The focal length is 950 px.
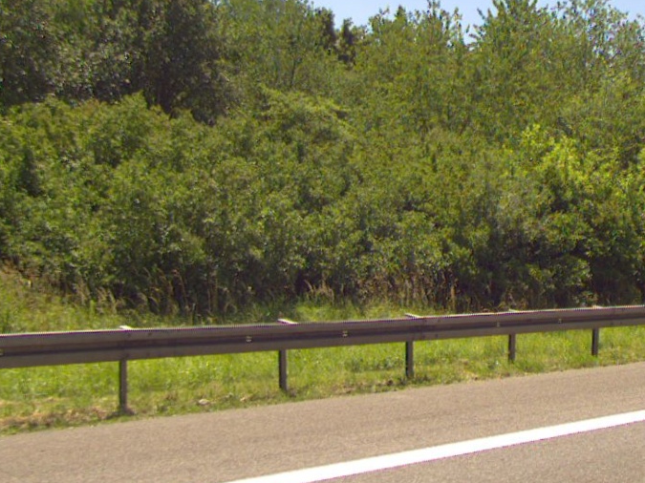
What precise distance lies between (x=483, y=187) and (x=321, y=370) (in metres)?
8.27

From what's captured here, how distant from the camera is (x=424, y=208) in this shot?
844 inches

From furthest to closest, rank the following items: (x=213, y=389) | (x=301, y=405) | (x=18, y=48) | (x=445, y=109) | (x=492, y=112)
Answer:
(x=445, y=109) → (x=492, y=112) → (x=18, y=48) → (x=213, y=389) → (x=301, y=405)

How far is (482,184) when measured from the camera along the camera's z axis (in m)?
20.5

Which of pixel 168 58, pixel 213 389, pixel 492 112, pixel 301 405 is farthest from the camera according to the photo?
pixel 168 58

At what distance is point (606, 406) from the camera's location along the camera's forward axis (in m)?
9.25

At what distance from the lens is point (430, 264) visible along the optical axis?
63.0 ft

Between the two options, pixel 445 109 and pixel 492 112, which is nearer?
pixel 492 112

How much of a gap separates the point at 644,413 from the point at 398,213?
12239mm

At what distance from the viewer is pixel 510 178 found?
23108mm

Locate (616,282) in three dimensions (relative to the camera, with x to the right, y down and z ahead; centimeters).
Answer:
(743, 99, 2347)

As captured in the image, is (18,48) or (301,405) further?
(18,48)

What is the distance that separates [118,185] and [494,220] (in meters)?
8.05

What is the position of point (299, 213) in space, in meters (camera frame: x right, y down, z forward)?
(-0.43, -0.54, 18.98)

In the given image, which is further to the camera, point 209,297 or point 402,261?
point 402,261

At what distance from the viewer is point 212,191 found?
1607cm

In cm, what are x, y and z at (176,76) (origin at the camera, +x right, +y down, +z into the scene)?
(-486, -529, 3220)

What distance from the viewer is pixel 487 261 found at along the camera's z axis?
66.5 feet

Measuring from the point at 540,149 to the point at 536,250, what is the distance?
4979 mm

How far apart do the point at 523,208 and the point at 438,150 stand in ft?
13.8

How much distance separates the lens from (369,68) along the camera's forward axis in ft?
134

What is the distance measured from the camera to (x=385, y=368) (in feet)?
41.1

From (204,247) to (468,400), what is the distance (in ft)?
25.3
